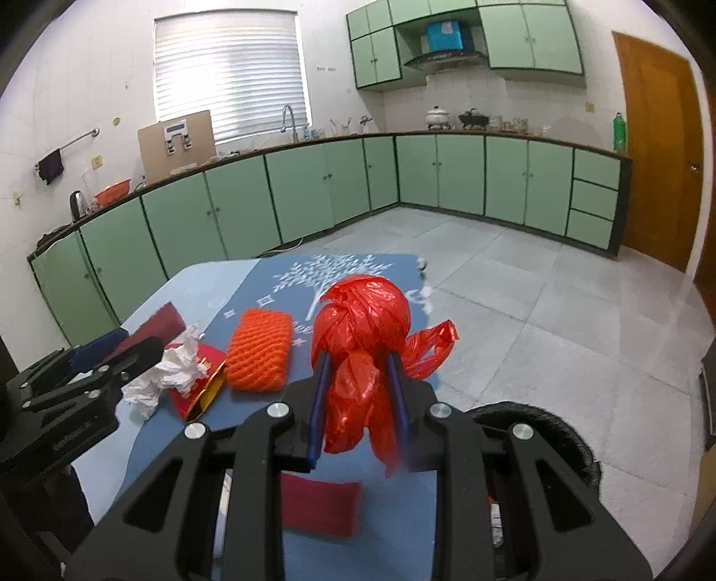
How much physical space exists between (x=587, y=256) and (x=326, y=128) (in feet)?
8.36

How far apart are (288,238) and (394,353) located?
1973mm

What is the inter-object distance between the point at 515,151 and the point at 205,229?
2.23 metres

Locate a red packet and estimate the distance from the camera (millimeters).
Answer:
(202, 389), 240 millimeters

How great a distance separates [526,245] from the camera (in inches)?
64.19

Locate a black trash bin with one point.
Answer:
(555, 429)

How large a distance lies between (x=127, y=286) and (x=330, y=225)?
5.208 feet

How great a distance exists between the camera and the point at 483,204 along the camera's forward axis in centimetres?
202.2

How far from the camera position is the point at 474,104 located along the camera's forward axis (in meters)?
2.00

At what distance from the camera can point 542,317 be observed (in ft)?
3.35

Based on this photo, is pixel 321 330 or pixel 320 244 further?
pixel 320 244

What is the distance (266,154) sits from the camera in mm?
1600

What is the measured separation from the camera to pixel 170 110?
1348 millimetres

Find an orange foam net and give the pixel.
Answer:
(260, 349)

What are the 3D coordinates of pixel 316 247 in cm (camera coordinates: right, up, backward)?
(-32.0, 32.7, -197.0)

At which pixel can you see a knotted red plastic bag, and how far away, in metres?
(363, 322), 0.117 metres

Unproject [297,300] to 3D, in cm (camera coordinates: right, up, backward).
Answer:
(-9.8, -1.2, -41.9)

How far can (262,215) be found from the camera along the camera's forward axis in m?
1.75

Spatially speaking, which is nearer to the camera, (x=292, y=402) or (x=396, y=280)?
(x=292, y=402)

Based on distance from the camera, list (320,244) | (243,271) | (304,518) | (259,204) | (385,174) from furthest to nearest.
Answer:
1. (385,174)
2. (320,244)
3. (259,204)
4. (243,271)
5. (304,518)

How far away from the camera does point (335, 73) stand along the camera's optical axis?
84.76 inches
